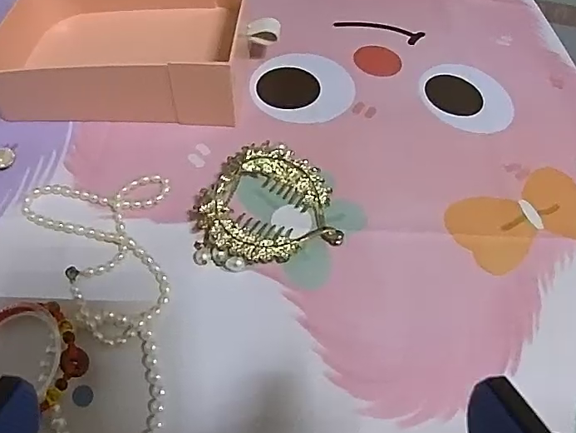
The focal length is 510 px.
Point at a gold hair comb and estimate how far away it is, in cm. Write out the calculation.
Location: (232, 241)
Edge pixels: (194, 223), (329, 186)
Size in the image = sqrt((329 - 194)^2 + (223 - 186)^2) = 140 px
Real size ≈ 7.5 cm
Depth = focal length * real size / size in the image = 510 * 7.5 / 140 = 27.3 cm
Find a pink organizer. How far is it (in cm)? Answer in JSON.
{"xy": [130, 39], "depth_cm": 35.5}
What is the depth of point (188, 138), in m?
0.30
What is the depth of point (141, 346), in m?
0.23
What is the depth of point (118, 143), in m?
0.30
